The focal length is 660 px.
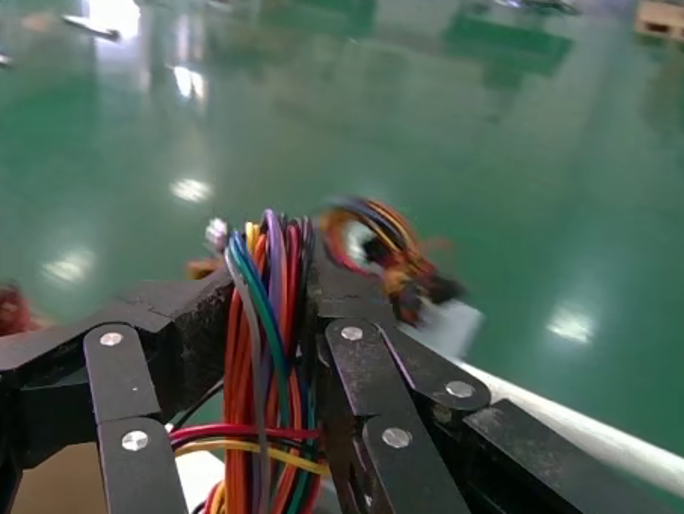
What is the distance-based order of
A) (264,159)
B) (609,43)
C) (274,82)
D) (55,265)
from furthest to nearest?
1. (609,43)
2. (274,82)
3. (264,159)
4. (55,265)

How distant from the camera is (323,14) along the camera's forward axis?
4393mm

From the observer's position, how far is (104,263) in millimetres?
1979

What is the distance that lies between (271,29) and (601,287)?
8.770ft

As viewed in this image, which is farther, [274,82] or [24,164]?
[274,82]

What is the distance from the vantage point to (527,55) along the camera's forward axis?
412.0 cm

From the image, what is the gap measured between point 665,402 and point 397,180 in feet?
3.968

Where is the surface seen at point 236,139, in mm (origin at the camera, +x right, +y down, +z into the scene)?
(-454, -499, 2764)

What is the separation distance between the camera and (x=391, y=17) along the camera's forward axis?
448.8 cm

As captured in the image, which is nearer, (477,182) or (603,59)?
(477,182)

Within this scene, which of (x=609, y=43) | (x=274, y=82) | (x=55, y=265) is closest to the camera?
(x=55, y=265)

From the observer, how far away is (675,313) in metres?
2.184

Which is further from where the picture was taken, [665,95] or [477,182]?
[665,95]

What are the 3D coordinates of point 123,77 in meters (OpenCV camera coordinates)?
(-1.110, -0.910, 3.196)

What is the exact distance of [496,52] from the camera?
4.098 metres

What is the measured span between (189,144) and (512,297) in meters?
1.405

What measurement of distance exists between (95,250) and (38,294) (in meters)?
0.254

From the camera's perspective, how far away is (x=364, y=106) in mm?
3206

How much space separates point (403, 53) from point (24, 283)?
8.959 ft

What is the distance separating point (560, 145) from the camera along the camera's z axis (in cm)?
310.8

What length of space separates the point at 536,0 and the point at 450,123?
2.608m

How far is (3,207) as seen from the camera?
2158 millimetres

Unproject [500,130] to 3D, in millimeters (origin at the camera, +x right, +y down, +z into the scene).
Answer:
(714, -583, 3162)
